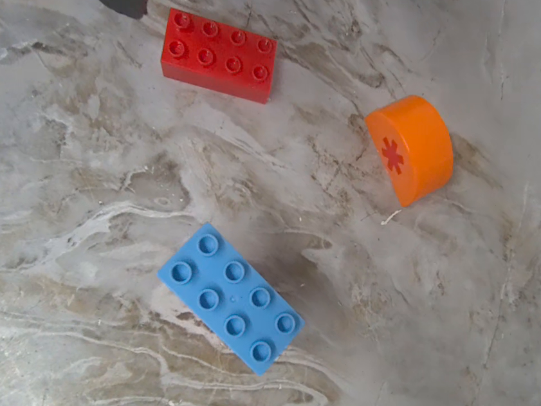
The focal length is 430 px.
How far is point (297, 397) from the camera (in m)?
0.280
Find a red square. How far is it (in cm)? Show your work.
Position in the image: (213, 56)
Opposite edges: (164, 41), (273, 71)
Size in the image = sqrt((273 - 164)**2 + (71 - 41)**2) = 113 px
Actual size ~ 6.3 cm
Depth = focal length * actual size / size in the image = 430 * 6.3 / 113 = 24.0 cm
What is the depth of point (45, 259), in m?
0.245
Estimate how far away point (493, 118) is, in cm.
33.1
